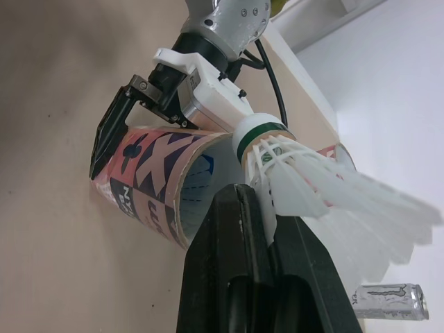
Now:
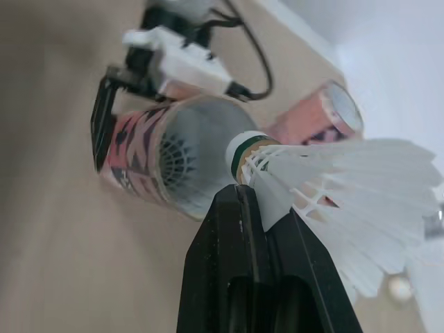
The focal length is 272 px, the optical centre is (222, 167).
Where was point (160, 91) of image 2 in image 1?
[186, 116]
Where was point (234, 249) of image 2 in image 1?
on the gripper
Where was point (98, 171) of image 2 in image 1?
[92, 178]
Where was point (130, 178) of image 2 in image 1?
[132, 197]
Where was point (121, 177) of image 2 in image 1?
[120, 193]
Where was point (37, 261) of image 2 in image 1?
out of view
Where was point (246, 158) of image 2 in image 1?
moved
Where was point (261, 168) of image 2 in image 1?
moved
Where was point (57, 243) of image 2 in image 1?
[22, 249]
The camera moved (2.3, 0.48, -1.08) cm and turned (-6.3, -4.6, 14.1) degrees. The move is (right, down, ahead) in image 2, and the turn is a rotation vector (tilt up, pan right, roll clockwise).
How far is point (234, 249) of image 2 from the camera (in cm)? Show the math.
Same point in image 1: it moves with the camera, so can't triangulate
Estimated depth ≈ 6.0 cm
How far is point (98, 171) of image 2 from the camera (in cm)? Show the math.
Same point in image 1: (92, 178)
Lens distortion: small
With the camera's turn undone = (92, 178) rotated by (6.3, 4.6, -14.1) degrees = (121, 176)
Shift in x = 121 - 98 = 23 px
Pixels from centre = 121 - 222 = -101 px
Depth = (focal length × move right - pixels from centre × move ahead) / shift = (272 × 2.3 - (-101) × (-1.08)) / 23 = (625.6 - 109.08) / 23 = 516.52 / 23 = 22.5 cm
